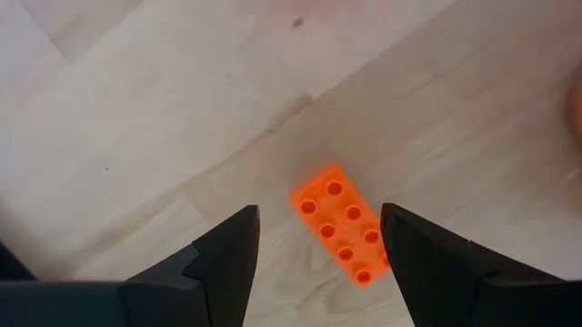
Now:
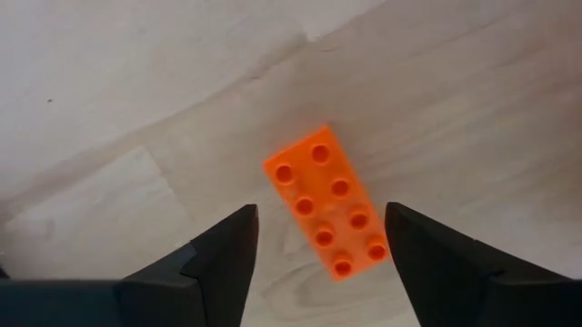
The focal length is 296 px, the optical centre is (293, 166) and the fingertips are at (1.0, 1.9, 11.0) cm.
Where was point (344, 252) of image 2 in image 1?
[363, 264]
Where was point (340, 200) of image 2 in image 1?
[355, 223]
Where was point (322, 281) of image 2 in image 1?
[346, 290]
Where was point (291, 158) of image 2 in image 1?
[312, 194]
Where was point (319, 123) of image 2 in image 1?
[329, 162]
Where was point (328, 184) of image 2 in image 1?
[344, 212]
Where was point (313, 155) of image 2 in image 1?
[329, 190]
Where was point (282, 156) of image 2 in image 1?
[304, 192]
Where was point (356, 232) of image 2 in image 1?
[371, 246]
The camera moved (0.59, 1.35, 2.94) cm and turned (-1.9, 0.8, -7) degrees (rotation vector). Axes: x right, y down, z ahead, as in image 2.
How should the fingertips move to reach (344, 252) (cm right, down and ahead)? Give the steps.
Same point in image 1: (363, 264)
Lens distortion: small
Without the rotation = (363, 264) rotated by (1.9, -0.8, 7) degrees = (346, 260)
Shift in y = 260 - 252 = 8 px, too small to triangulate
Depth ≈ 12.5 cm
Right of the camera = (x - centre x) · depth / focal length = (344 - 293) · 12.5 / 296 = 2.2 cm
Down from the camera = (y - centre y) · depth / focal length = (252 - 166) · 12.5 / 296 = 3.6 cm
Offset = (right, down, depth) - fingertips = (2.2, 3.6, 12.5) - (1.0, 1.9, 11.0) = (1.2, 1.7, 1.5) cm
Would the fingertips close on that exact spot? no
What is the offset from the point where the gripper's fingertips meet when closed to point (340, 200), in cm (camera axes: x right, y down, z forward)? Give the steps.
Same point in image 1: (355, 223)
Lens distortion: small
Without the rotation = (355, 223) rotated by (1.9, -0.8, 7) degrees = (344, 220)
Shift in y = 220 - 200 = 20 px
Pixels from centre = 220 - 166 = 54 px
Depth = (focal length · move down - pixels from centre · move ahead) / shift = (296 · 1.35 - 54 · 2.94) / 20 = (399.6 - 158.76) / 20 = 240.84 / 20 = 12.0 cm
Right of the camera = (x - centre x) · depth / focal length = (340 - 293) · 12.0 / 296 = 1.9 cm
Down from the camera = (y - centre y) · depth / focal length = (200 - 166) · 12.0 / 296 = 1.4 cm
Offset = (right, down, depth) - fingertips = (1.9, 1.4, 12.0) - (1.0, 1.9, 11.0) = (0.9, -0.5, 1.0) cm
Would the fingertips close on that exact spot? maybe
